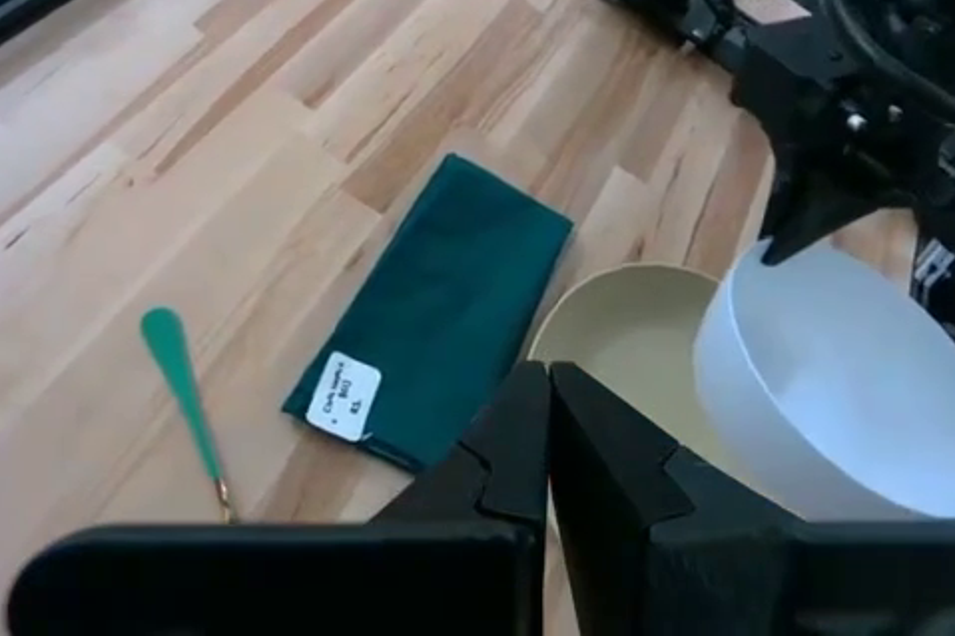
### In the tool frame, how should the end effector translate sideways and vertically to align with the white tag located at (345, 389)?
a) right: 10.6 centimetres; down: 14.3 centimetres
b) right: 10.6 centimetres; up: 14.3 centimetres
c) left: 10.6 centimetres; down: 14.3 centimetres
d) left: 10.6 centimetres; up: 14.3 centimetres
c

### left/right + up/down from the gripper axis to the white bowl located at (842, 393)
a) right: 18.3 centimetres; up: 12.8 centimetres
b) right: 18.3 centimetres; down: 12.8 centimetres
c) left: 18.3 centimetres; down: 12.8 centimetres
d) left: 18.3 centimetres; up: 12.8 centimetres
b

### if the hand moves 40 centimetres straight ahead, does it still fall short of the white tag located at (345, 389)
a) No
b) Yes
a

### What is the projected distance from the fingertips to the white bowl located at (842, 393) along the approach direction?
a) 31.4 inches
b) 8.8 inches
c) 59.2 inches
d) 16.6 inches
b

